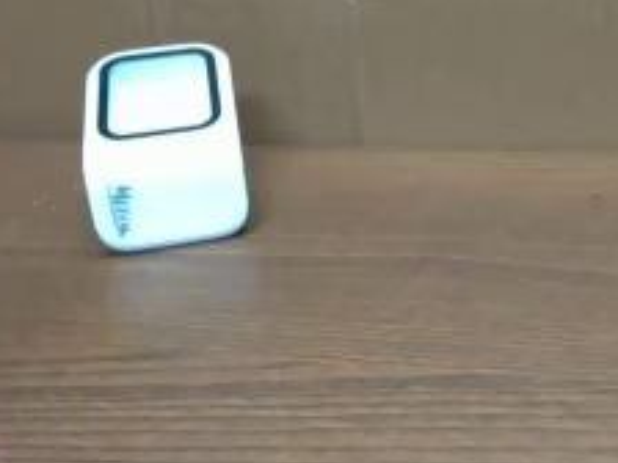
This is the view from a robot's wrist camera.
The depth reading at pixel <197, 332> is 469mm.
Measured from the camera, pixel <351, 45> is 629mm away.
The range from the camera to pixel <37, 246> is 575mm.
